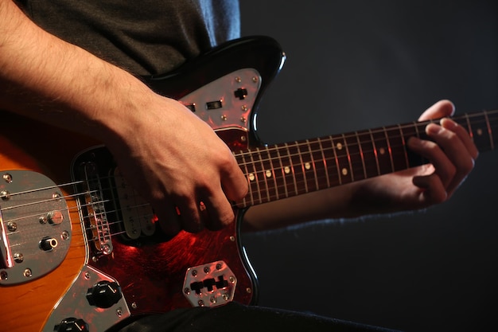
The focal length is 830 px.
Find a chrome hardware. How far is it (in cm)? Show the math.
Location: (209, 284)
Edge pixels: (183, 290), (236, 279)
Apparent span = sqrt((236 - 183)**2 + (290 - 279)**2) = 54 px
Real span ~ 5.3 cm
Depth = focal length * real span / apparent span = 830 * 5.3 / 54 = 81.5 cm
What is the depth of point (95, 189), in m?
0.753
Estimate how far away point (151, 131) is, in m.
0.734
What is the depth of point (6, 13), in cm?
70.1
